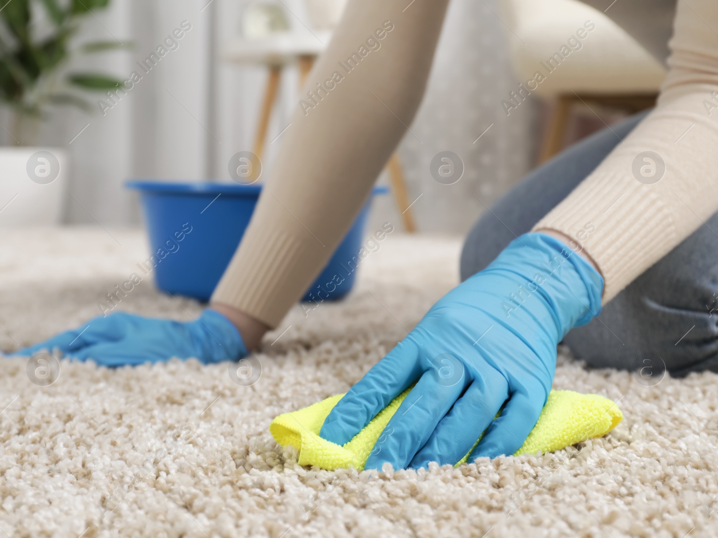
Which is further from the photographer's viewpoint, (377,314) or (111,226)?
(111,226)

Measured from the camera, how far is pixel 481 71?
240 centimetres

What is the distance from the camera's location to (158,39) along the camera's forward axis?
8.48ft

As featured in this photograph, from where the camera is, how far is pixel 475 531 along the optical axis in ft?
1.18

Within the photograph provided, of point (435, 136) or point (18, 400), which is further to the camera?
point (435, 136)

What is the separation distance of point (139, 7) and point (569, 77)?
1.74m

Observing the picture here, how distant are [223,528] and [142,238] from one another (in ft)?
5.91

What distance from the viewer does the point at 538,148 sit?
2.46m

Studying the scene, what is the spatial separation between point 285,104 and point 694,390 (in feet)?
6.88

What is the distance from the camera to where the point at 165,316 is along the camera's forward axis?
0.96m

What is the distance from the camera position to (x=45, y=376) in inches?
24.7

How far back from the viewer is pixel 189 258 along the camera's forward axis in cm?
105

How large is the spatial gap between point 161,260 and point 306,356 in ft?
1.57

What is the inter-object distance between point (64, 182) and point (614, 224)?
233 centimetres

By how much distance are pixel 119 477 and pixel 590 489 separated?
0.97 ft

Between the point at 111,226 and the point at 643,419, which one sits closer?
the point at 643,419

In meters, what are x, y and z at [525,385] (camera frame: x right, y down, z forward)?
(0.12, 0.08, 0.47)

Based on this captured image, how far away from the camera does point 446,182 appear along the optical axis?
8.21 ft

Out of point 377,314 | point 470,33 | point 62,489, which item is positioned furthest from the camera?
point 470,33

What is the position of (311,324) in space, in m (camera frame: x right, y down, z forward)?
(-0.07, 0.08, 0.90)

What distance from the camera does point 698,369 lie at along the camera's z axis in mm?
653

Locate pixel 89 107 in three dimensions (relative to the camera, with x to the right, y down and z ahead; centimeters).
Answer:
(-103, -62, 250)

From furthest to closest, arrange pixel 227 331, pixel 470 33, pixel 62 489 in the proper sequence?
pixel 470 33
pixel 227 331
pixel 62 489
